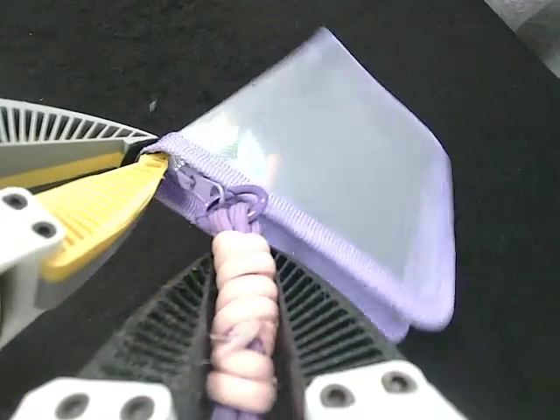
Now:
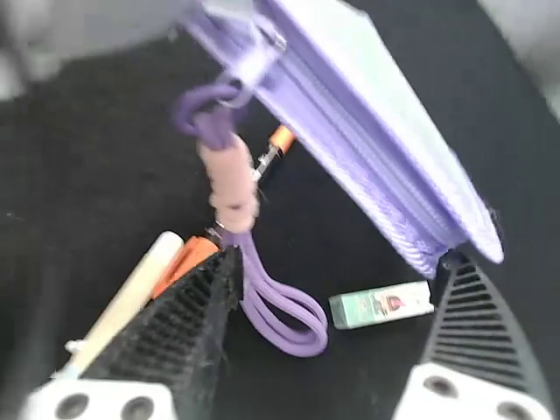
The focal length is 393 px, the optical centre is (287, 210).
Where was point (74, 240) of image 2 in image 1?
[95, 320]
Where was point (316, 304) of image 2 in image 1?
hidden
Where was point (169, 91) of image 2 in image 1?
hidden
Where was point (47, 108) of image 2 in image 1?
hidden
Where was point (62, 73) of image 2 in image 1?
hidden
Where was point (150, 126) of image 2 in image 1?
hidden
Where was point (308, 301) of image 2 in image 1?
hidden
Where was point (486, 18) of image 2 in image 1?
out of view
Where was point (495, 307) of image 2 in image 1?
on the gripper
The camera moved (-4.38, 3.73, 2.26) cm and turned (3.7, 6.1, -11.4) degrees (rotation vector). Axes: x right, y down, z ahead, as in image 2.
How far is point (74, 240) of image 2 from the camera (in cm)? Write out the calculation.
Same point in image 1: (95, 320)
Lens distortion: small
Corrected for the turn = (95, 320) rotated by (-3.7, -6.1, 11.4) degrees = (14, 308)
Parallax in y = 308 - 240 = 68 px
Pixels from centre = 308 - 210 = 98 px
Depth = (focal length * move down - pixels from centre * move ahead) / parallax = (393 * 3.73 - 98 * 2.26) / 68 = (1465.89 - 221.48) / 68 = 1244.41 / 68 = 18.3 cm
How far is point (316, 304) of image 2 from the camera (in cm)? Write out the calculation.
Same point in image 1: hidden, so can't triangulate
Estimated depth ~ 21.2 cm
